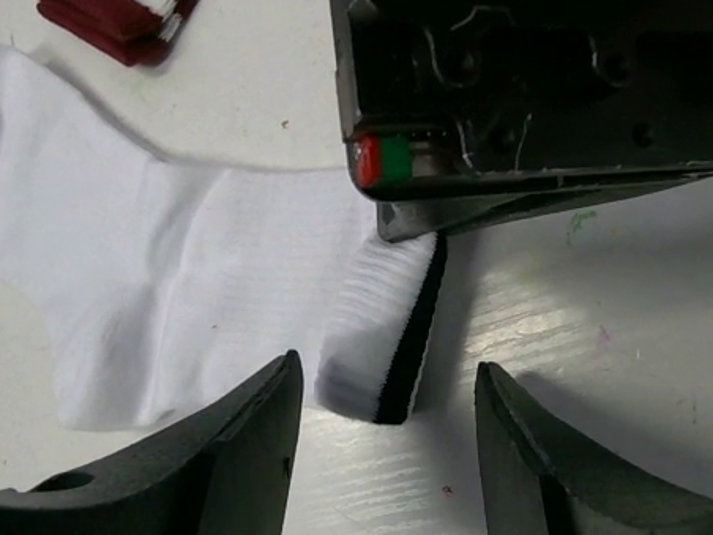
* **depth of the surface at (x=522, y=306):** 16.0 cm
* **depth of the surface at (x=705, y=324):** 13.8 cm
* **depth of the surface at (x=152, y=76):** 24.6 cm
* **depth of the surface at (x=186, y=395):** 20.4 cm
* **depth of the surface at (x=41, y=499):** 6.5 cm
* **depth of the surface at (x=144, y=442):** 9.5 cm
